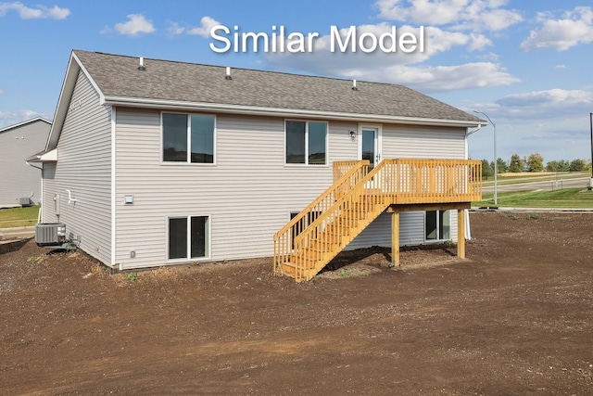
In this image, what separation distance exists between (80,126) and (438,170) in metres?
11.9

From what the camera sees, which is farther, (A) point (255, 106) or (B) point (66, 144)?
(B) point (66, 144)

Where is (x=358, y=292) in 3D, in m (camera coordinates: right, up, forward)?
(1.46, -2.24, 11.94)

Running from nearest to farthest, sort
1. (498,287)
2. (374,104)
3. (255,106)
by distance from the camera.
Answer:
1. (498,287)
2. (255,106)
3. (374,104)

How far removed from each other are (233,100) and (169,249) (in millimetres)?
4701

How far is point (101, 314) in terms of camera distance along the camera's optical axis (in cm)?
1040

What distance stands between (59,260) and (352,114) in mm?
10682

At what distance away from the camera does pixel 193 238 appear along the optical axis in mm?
14758

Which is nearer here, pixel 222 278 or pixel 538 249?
pixel 222 278

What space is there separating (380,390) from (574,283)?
878 cm

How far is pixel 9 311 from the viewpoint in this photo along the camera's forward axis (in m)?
10.8

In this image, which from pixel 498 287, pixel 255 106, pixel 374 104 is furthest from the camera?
pixel 374 104

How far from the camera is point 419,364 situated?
22.8 feet

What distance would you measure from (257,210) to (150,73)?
548cm

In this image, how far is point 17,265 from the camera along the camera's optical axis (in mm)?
16453

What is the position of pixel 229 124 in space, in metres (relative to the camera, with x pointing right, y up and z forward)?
(-2.02, 2.20, 15.15)

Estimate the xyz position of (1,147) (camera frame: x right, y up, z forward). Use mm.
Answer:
(-24073, 4081, 41094)

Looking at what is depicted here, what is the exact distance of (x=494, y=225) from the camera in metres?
26.6

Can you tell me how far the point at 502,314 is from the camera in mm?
9500

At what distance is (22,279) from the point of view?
46.3 feet

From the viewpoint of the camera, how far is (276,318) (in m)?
9.82

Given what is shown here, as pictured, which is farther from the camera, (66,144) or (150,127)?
(66,144)

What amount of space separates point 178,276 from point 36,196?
34.8 metres
